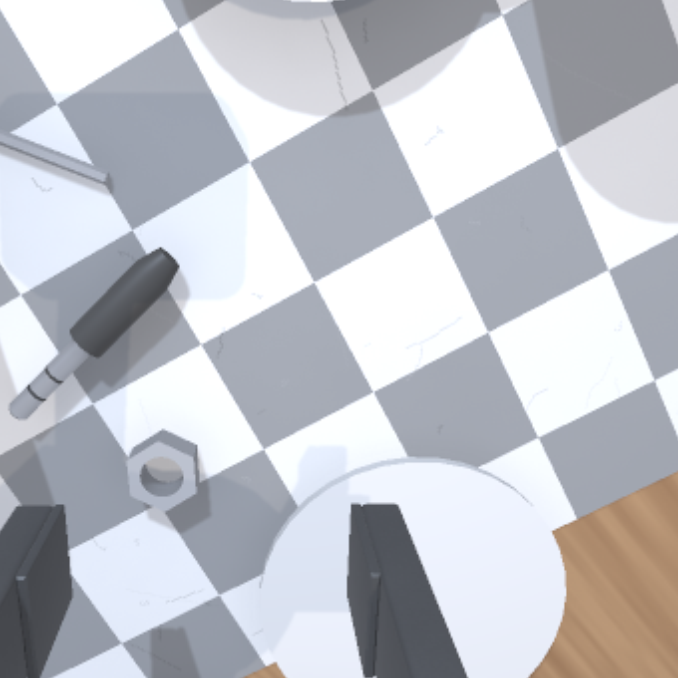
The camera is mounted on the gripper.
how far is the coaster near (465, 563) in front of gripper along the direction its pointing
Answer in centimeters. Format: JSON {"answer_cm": 4.9}
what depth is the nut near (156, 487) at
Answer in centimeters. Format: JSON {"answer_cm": 21.1}
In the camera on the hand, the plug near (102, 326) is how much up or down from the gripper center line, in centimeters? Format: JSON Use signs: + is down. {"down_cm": -4.1}
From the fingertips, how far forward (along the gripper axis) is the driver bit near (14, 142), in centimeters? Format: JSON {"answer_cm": 5.6}
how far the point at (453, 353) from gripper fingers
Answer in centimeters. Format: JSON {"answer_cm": 9.3}
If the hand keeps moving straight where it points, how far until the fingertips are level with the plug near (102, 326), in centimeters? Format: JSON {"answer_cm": 4.6}
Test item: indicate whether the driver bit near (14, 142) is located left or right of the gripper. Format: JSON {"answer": "left"}
